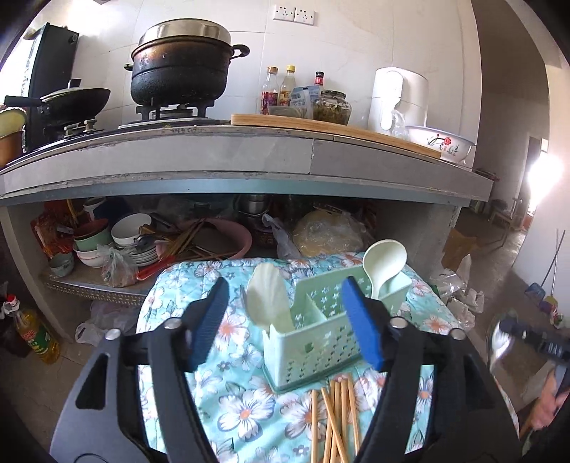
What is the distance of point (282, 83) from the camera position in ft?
2.288

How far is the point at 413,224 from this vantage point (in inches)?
22.47

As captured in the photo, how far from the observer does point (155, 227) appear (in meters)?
0.609

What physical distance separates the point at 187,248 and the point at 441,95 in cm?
142.2

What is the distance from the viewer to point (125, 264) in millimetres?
493

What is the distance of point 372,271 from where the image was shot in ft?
0.877

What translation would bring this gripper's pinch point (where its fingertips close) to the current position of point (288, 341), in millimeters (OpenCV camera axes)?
(2, 67, 43)

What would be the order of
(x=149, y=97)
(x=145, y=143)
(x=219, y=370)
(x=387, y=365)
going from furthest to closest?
(x=149, y=97), (x=145, y=143), (x=219, y=370), (x=387, y=365)

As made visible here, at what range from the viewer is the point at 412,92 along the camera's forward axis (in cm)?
56.8

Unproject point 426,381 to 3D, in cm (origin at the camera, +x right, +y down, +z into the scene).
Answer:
(21.4, 23.6, 21.7)

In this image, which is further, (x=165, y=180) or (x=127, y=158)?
(x=165, y=180)

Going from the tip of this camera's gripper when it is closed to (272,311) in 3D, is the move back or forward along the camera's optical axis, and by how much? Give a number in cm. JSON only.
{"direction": "forward", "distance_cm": 9.1}

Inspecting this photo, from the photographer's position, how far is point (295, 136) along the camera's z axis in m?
0.309

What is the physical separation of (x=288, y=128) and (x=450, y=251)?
104.5cm

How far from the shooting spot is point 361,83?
773mm

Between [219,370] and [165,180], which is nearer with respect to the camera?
[219,370]

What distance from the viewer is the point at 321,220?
0.580 meters

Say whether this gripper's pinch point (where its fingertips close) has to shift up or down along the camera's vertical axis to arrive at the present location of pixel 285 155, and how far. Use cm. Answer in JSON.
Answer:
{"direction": "up", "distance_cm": 14.2}

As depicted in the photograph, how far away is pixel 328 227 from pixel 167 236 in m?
0.445

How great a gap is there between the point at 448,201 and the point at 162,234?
0.812m

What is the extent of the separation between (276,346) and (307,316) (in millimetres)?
76

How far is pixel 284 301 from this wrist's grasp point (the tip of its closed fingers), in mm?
122

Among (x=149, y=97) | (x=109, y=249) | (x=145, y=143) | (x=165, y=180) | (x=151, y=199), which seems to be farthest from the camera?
(x=151, y=199)

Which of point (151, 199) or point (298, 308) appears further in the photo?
point (151, 199)

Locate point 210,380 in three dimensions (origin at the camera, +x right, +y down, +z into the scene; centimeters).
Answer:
(-9.9, 20.1, 22.1)

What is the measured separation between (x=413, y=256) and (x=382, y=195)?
0.897ft

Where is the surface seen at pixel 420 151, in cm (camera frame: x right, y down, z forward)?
(27.9, -15.5, 37.5)
